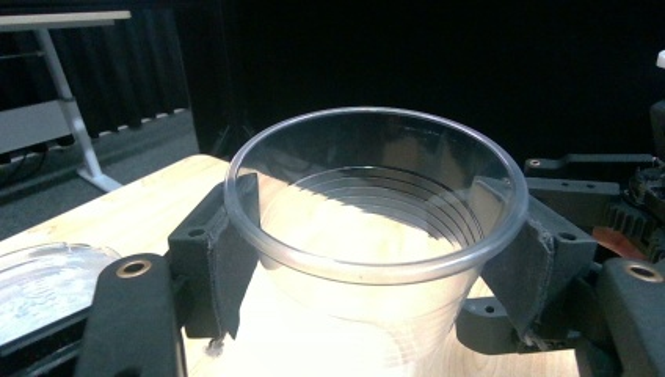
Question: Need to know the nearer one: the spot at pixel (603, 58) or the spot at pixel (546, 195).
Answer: Pretty sure it's the spot at pixel (546, 195).

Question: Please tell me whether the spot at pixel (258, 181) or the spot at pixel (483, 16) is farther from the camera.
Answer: The spot at pixel (483, 16) lies farther out.

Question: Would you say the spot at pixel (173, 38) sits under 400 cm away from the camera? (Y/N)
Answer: Y

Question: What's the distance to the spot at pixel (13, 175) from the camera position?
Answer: Roughly 159.6 cm.

